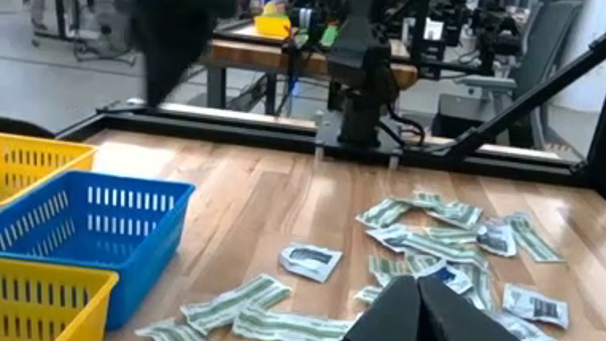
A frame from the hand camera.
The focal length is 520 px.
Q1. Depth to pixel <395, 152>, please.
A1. 731 mm

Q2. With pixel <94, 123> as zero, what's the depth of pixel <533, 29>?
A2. 1530 mm

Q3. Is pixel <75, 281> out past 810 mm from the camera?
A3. no

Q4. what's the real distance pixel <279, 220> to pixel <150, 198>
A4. 134 mm

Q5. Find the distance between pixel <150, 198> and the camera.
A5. 471 mm

